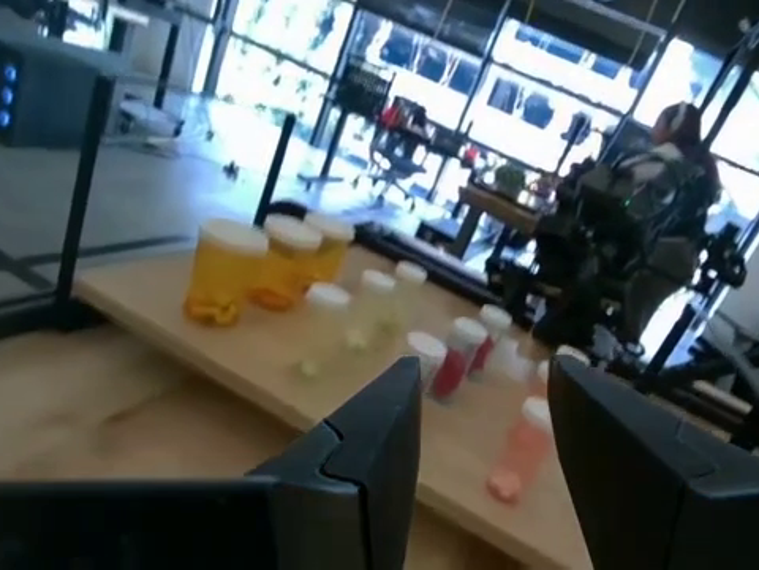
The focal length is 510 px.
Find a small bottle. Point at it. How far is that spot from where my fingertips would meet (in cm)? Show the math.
Where the fingertips would meet: pixel (485, 378), depth ≈ 11.0 cm
Small bottle: pixel (516, 469), depth ≈ 30.7 cm
Ahead = object depth − fingertip depth = 30.7 − 11.0 = 19.7 cm
Right of the fingertips ≈ 3.7 cm
Down from the fingertips ≈ 8.9 cm
Total distance = √(ahead² + right² + down²) = √(19.7² + 3.7² + 8.9²) = 21.9 cm
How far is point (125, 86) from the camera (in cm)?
248.8
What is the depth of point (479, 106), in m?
2.67
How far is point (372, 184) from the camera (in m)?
2.79
